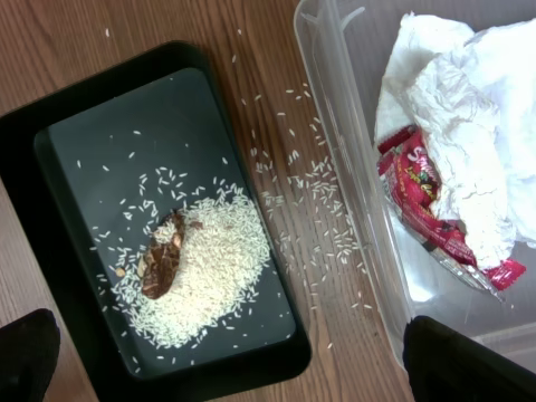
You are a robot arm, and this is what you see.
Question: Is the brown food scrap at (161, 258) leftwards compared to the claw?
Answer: Yep

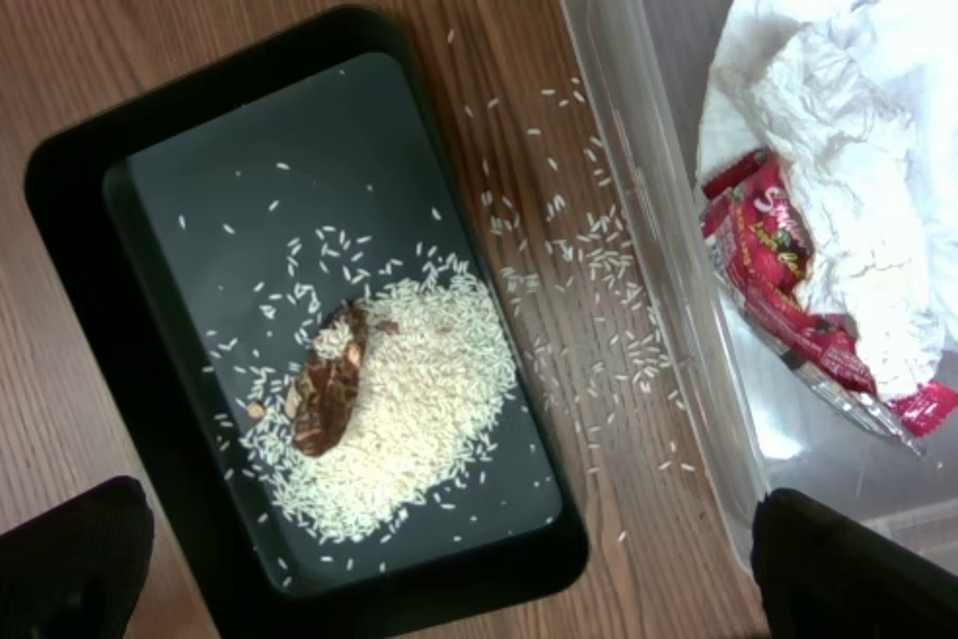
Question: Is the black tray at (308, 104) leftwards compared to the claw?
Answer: Yep

